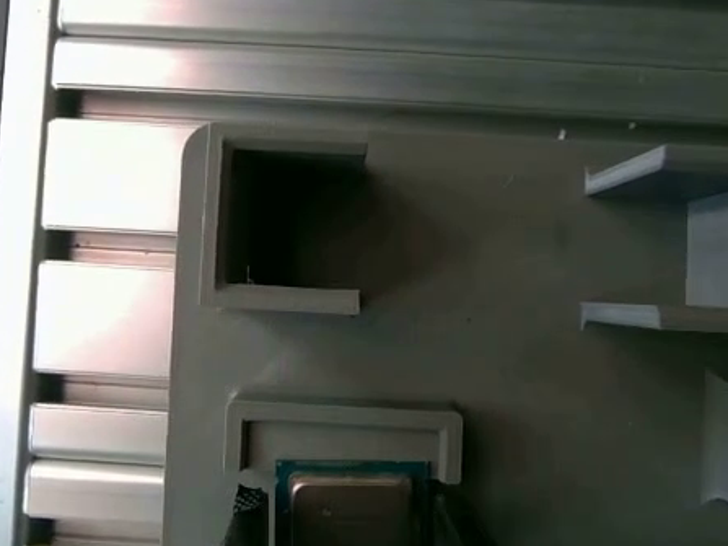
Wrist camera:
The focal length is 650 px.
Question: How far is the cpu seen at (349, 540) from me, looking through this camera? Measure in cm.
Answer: 15.7 centimeters

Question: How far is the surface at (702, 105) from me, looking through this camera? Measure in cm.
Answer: 18.4 centimeters

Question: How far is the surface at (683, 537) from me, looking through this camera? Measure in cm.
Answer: 17.6 centimeters

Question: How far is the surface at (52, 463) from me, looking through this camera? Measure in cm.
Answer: 17.4 centimeters

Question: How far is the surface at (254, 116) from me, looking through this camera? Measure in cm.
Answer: 17.9 centimeters

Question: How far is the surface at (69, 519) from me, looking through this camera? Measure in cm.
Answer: 17.4 centimeters

